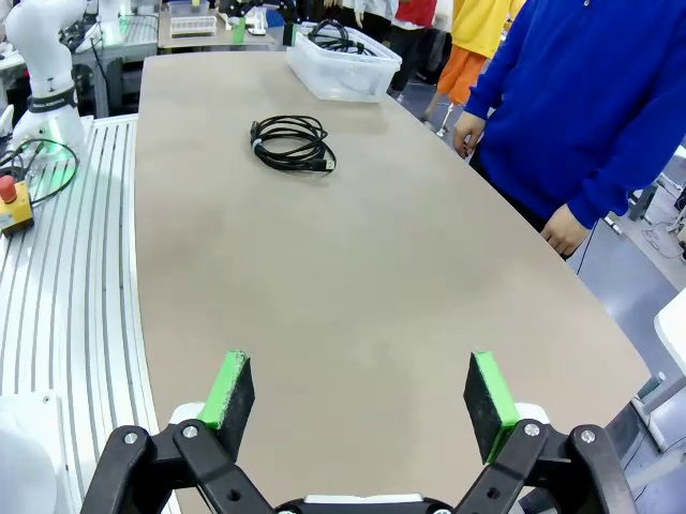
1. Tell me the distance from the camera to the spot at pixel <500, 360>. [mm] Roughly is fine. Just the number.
399
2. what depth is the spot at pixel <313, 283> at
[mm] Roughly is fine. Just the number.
425
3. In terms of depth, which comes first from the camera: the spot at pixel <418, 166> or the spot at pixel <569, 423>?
spot at pixel <569, 423>
